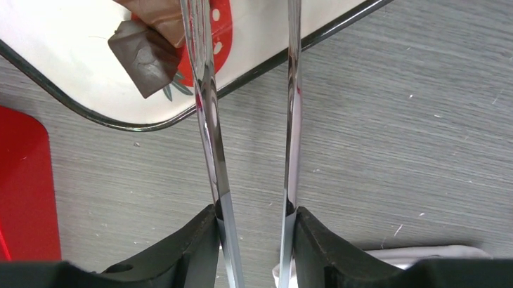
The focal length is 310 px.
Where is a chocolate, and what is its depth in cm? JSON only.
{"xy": [141, 48], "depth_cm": 12.0}
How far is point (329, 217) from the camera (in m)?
0.238
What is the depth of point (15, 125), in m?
0.175
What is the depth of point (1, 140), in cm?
16.7
